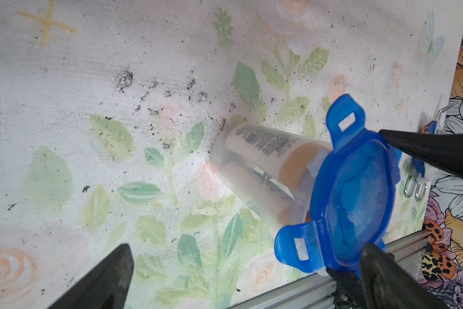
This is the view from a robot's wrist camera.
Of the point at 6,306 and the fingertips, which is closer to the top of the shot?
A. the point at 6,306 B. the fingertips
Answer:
B.
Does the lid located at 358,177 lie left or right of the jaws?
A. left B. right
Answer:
B.
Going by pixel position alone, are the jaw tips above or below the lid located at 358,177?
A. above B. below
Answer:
B.
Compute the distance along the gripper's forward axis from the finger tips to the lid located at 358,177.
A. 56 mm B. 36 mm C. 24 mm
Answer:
A.
